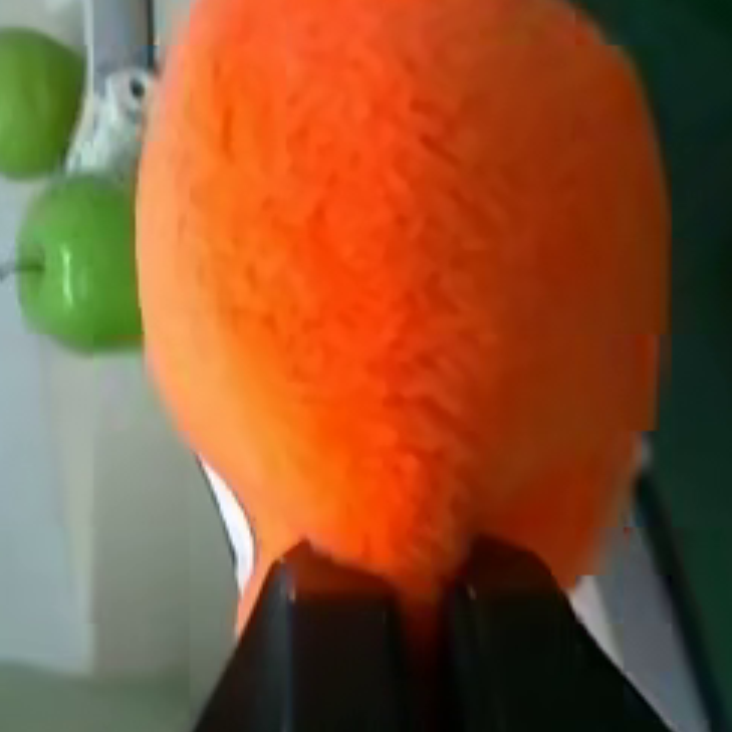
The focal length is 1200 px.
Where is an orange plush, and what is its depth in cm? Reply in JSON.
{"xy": [408, 242], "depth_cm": 8.5}
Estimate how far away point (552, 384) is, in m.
0.09
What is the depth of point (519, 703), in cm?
7.1
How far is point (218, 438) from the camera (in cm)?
9.0
